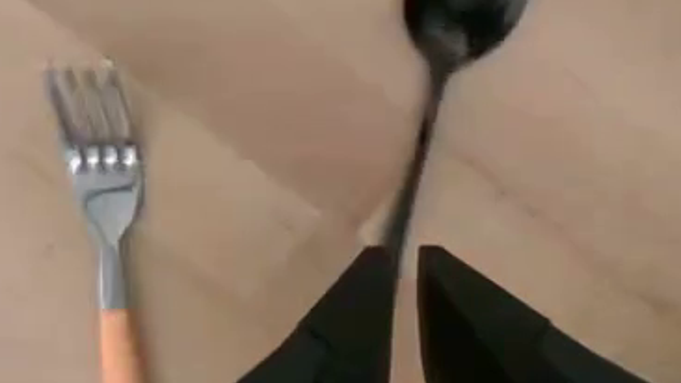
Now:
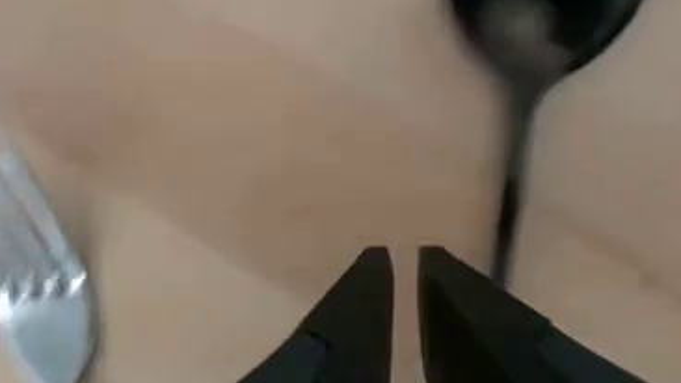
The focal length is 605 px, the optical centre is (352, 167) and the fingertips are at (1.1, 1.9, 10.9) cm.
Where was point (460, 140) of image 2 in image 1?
[397, 98]
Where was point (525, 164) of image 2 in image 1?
[435, 117]
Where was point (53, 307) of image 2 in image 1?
[113, 180]
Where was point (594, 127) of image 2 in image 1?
[480, 100]
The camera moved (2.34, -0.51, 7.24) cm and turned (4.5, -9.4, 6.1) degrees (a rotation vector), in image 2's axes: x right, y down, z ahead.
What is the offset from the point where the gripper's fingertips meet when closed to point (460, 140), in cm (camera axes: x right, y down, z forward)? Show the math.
In image 1: (397, 98)
Lens distortion: small
Without the rotation = (397, 98) rotated by (-4.5, 9.4, -6.1) degrees = (493, 135)
Shift in x = 493 - 460 = 33 px
Pixels from centre = 493 - 352 = 141 px
Depth = (focal length × move right - pixels from centre × move ahead) / shift = (605 × 2.34 - 141 × 7.24) / 33 = (1415.7 - 1020.84) / 33 = 394.86 / 33 = 12.0 cm
Right of the camera = (x - centre x) × depth / focal length = (460 - 352) × 12.0 / 605 = 2.1 cm
Down from the camera = (y - centre y) × depth / focal length = (140 - 167) × 12.0 / 605 = -0.5 cm
From the fingertips = (right, down, depth) - fingertips = (2.1, -0.5, 12.0) - (1.1, 1.9, 10.9) = (1.0, -2.4, 1.1) cm
Would closing now pinch that exact spot? no
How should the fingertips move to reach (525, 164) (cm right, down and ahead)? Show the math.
In image 1: (435, 117)
Lens distortion: small
Without the rotation = (435, 117) rotated by (-4.5, 9.4, -6.1) degrees = (535, 149)
Shift in y = 149 - 164 = -15 px
Pixels from centre = 149 - 167 = -18 px
Depth = (focal length × move down - pixels from centre × move ahead) / shift = (605 × (-0.51) - (-18) × 7.24) / (-15) = (-308.55 - (-130.32)) / (-15) = -178.23 / (-15) = 11.9 cm
Right of the camera = (x - centre x) × depth / focal length = (525 - 352) × 11.9 / 605 = 3.4 cm
Down from the camera = (y - centre y) × depth / focal length = (164 - 167) × 11.9 / 605 = -0.1 cm
From the fingertips = (right, down, depth) - fingertips = (3.4, -0.1, 11.9) - (1.1, 1.9, 10.9) = (2.3, -2.0, 1.0) cm
Would closing now pinch that exact spot? no
